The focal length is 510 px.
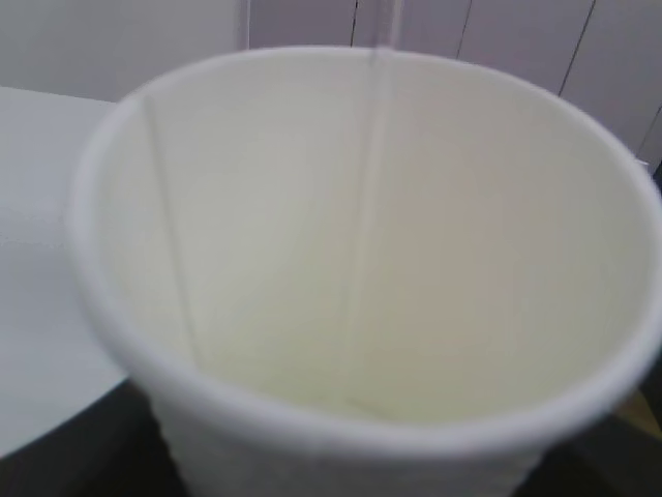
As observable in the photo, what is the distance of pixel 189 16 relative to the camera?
76.7cm

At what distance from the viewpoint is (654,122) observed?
4.590ft

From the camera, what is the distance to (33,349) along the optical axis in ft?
0.834

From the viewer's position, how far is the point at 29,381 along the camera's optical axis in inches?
9.40

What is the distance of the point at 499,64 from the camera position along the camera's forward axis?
1474 mm

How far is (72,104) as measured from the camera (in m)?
0.496

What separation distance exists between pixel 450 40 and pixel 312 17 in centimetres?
40.1

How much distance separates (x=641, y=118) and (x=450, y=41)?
0.561 metres

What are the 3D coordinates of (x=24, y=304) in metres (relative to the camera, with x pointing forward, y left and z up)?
(0.277, 0.165, -0.039)

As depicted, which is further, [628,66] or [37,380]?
[628,66]

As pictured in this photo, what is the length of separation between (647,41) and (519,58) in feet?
1.004

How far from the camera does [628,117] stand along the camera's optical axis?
4.635 ft

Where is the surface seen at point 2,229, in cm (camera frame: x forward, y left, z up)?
(32.6, 20.9, 0.1)

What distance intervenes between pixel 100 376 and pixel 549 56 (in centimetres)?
148.0

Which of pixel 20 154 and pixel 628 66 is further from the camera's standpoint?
pixel 628 66

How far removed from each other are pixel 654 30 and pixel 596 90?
19.1cm

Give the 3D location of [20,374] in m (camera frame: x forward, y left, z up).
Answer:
(0.241, 0.146, -0.067)

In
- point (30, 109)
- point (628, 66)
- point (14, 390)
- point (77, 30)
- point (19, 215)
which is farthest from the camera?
point (628, 66)

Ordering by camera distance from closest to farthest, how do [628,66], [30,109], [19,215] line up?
[19,215], [30,109], [628,66]

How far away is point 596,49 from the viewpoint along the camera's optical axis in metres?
1.363

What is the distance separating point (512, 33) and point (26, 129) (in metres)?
1.315

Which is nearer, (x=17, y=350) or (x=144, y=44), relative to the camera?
(x=17, y=350)

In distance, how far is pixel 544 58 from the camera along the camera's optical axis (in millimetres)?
1425
